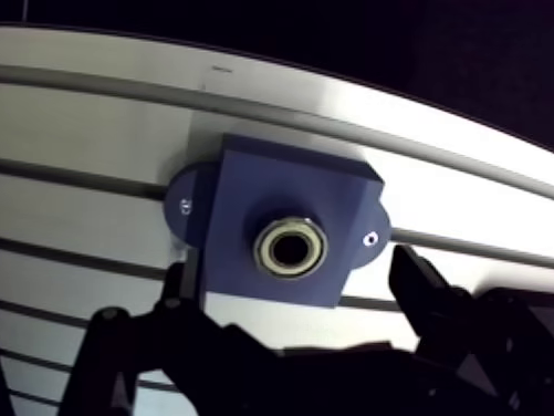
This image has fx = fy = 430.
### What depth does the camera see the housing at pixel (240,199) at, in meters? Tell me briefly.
Estimated at 0.188 m.

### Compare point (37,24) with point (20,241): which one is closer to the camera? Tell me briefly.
Point (37,24) is closer to the camera.

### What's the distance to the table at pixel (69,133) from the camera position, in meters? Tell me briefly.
It's about 0.187 m away.

